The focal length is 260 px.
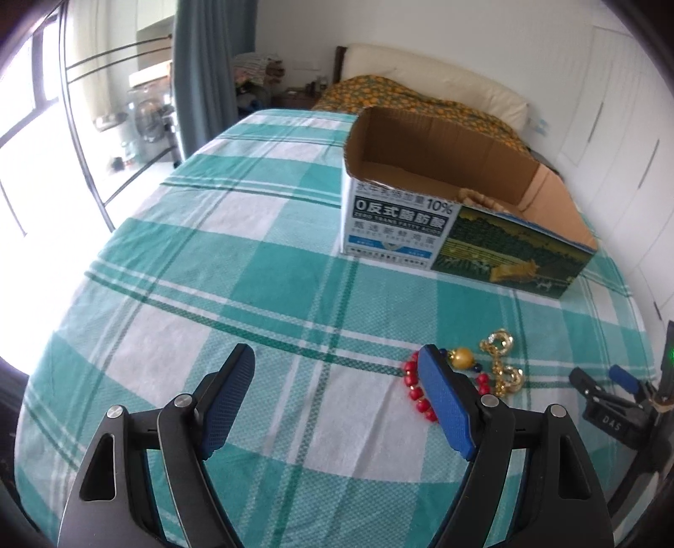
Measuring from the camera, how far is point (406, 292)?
0.22m

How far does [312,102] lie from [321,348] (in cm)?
225.4

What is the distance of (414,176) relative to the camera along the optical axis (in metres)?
0.35

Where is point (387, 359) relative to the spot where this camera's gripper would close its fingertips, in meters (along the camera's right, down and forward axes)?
(0.038, 0.023, 0.047)

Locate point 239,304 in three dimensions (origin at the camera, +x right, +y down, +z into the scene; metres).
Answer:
(-0.075, 0.020, 0.196)

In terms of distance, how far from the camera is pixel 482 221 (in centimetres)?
17.9

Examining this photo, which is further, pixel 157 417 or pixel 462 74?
pixel 462 74

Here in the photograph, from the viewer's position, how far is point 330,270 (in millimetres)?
225

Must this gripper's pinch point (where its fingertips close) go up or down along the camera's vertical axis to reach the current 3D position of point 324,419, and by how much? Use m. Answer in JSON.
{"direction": "down", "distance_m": 0.054}

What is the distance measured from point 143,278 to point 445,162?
15.84 inches

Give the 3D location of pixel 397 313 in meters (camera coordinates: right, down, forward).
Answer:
(0.050, 0.027, 0.203)

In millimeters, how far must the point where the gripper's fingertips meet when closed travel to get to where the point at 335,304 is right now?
75

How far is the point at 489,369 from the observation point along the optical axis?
0.570 feet

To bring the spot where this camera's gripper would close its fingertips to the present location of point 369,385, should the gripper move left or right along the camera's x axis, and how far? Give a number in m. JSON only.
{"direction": "right", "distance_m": 0.023}

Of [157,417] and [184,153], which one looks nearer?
[157,417]

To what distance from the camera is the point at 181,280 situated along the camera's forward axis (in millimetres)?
203

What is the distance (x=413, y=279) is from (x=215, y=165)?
32.2 cm

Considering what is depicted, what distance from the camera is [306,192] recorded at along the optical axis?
0.979 ft

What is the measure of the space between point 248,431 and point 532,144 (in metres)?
2.95

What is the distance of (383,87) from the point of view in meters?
1.51

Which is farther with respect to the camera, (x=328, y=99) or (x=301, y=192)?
(x=328, y=99)

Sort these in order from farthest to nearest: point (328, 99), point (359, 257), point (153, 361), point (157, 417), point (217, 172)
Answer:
point (328, 99) > point (217, 172) > point (359, 257) > point (153, 361) > point (157, 417)

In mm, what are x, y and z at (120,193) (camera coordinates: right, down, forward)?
(-1372, -547, 1175)

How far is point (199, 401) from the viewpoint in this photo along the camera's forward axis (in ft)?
0.23

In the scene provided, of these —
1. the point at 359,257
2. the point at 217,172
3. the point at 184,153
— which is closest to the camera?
the point at 359,257

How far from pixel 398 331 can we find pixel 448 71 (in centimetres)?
226.1

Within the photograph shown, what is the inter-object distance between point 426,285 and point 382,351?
79 millimetres
